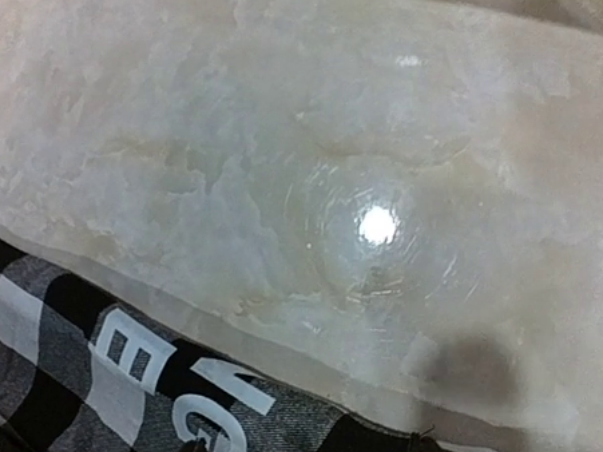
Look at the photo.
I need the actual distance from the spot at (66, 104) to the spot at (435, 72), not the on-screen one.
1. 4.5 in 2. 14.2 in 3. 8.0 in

3. 8.0 in

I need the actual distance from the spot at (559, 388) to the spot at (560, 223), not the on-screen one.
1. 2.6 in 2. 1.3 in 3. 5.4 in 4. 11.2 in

1. 2.6 in

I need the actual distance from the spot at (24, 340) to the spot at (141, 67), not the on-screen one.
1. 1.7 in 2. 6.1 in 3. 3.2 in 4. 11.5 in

2. 6.1 in

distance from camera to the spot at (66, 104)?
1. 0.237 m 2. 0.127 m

1. 0.237 m

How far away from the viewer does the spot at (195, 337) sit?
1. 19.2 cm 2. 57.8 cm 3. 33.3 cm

1. 19.2 cm

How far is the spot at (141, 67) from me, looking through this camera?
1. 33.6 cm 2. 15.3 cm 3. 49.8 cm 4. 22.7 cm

4. 22.7 cm

